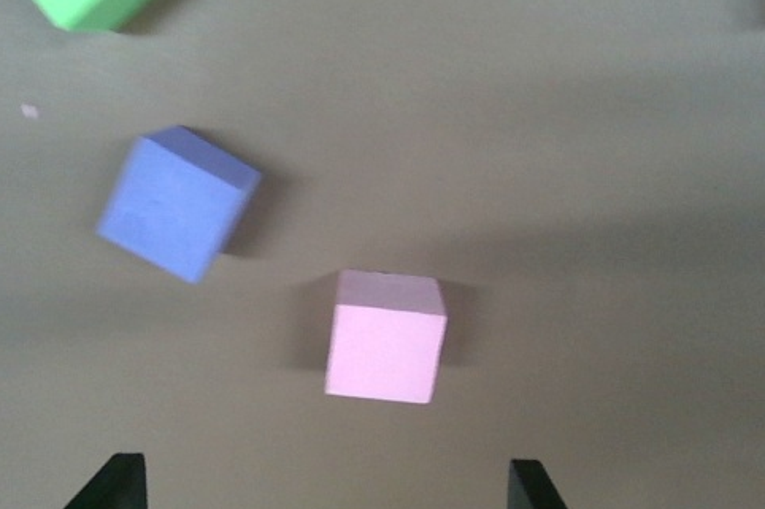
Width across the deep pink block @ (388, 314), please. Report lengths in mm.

Approximately 62 mm.

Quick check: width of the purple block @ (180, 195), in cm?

6.4 cm

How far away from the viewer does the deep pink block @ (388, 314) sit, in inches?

Around 13.4 in.

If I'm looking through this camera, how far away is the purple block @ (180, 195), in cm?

About 32.5 cm.

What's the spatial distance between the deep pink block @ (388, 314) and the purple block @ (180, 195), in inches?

Around 5.1 in.

